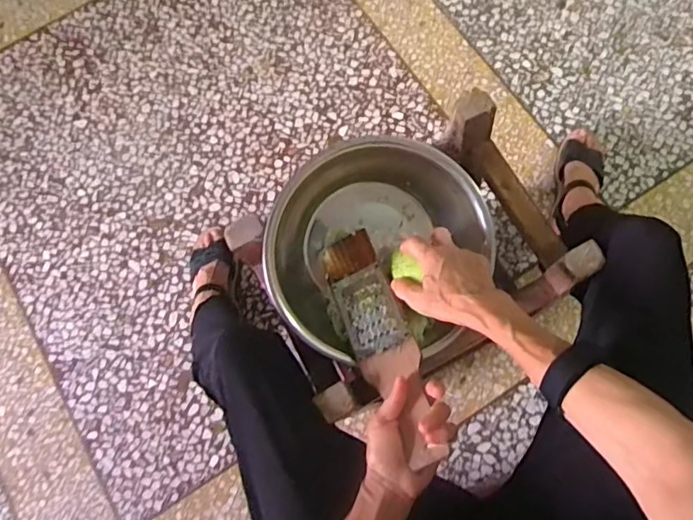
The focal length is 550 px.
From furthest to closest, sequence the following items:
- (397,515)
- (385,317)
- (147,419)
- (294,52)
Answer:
(294,52)
(147,419)
(385,317)
(397,515)

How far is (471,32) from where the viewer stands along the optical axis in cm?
115.6

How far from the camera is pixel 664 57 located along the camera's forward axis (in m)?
1.093

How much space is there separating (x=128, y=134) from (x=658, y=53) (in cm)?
110.6

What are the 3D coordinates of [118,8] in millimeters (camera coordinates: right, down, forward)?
(-505, -560, 1262)

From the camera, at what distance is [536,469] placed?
574mm

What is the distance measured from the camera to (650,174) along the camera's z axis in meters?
1.035

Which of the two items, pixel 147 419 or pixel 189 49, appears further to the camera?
pixel 189 49

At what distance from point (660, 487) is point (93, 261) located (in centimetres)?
103.2

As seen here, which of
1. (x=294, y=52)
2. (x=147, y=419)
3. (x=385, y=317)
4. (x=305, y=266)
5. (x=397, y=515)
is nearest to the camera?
(x=397, y=515)

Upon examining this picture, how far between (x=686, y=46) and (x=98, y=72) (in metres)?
1.240

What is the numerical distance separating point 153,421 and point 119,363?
0.419ft

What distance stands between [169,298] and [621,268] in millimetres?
803

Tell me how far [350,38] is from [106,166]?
1.871 ft

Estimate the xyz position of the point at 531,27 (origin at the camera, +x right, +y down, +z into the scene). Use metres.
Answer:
(0.391, -0.490, 1.143)

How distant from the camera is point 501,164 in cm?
69.9

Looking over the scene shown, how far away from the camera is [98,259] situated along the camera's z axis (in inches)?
43.45

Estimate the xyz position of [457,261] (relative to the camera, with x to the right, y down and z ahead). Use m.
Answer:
(0.116, 0.001, 0.567)

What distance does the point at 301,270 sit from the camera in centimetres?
71.0

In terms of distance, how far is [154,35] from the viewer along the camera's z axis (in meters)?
1.231

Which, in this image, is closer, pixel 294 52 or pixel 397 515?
pixel 397 515

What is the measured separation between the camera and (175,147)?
1.150 metres

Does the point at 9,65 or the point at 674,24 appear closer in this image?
the point at 674,24
